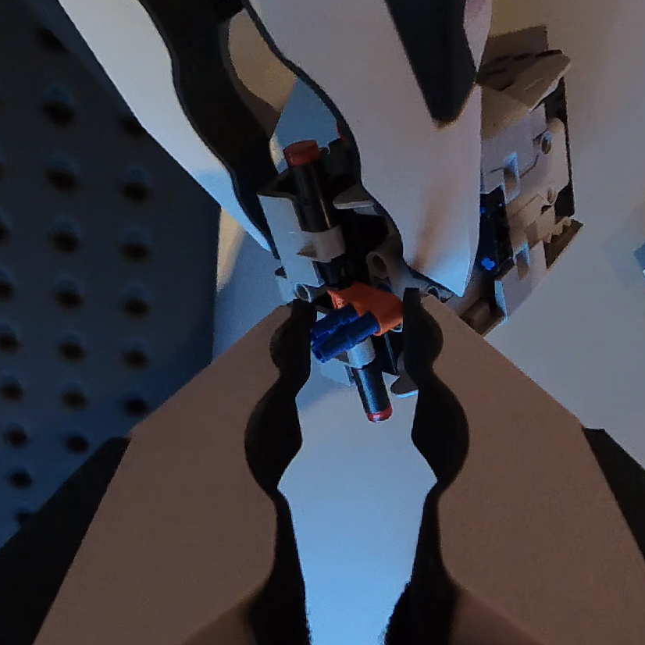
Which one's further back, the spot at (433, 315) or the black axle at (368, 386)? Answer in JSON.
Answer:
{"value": "black axle at (368, 386)"}
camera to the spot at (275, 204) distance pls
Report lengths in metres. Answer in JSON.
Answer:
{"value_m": 0.157}
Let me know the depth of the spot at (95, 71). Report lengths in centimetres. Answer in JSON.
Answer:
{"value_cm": 14.9}
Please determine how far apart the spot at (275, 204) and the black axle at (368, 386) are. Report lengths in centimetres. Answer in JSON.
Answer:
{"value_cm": 5.3}
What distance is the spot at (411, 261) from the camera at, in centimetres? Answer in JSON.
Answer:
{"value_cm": 14.8}
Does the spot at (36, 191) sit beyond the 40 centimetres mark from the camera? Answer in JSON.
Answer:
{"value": false}
